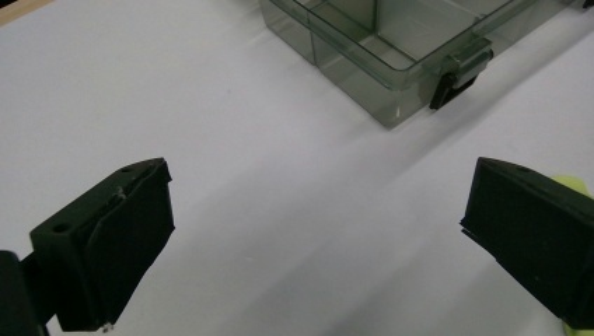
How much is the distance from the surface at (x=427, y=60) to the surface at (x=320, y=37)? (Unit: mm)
55
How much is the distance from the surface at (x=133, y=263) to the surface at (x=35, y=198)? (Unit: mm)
150
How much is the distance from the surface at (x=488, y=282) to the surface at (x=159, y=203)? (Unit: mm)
123
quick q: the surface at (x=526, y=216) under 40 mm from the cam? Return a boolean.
false
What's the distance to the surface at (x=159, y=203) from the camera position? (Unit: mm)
82
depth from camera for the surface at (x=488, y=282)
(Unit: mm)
117
